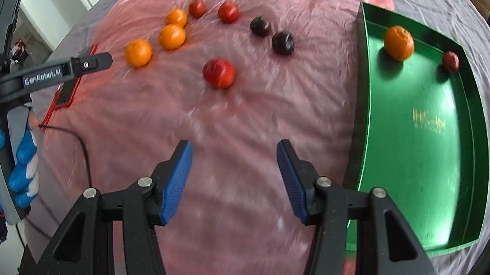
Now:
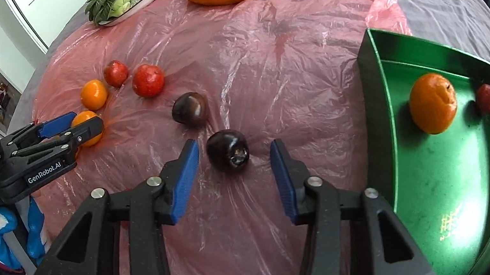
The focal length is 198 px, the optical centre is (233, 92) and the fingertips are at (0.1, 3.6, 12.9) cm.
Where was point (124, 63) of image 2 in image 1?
[204, 3]
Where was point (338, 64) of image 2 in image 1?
[344, 19]
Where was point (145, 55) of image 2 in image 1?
[221, 0]
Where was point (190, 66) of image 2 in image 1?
[258, 8]
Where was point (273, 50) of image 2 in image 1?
[308, 7]
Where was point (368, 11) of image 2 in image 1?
out of view
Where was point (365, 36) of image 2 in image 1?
[359, 6]
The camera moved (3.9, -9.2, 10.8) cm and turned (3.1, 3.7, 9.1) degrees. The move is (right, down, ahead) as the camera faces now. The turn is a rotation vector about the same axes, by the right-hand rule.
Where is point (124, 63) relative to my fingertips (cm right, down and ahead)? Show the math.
Same point in image 1: (204, 3)
Lens distortion: too large to triangulate
Depth ≈ 22.2 cm
Right of the camera ≈ -13.8 cm
Down from the camera ≈ -3.7 cm
From the fingertips = (right, down, depth) - fingertips = (-13.8, -3.7, 22.2) - (0.1, 3.6, 12.9) = (-13.9, -7.3, 9.3) cm
If I closed now, would that point be between the fingertips? no
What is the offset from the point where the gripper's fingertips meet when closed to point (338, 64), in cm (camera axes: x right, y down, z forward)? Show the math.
Same point in image 1: (344, 19)
Lens distortion: too large to triangulate
Depth ≈ 14.5 cm
Right of the camera ≈ 8.6 cm
Down from the camera ≈ -2.4 cm
From the fingertips = (right, down, depth) - fingertips = (8.6, -2.4, 14.5) - (0.1, 3.6, 12.9) = (8.5, -6.0, 1.6) cm
If I closed now, would that point be between the fingertips? no
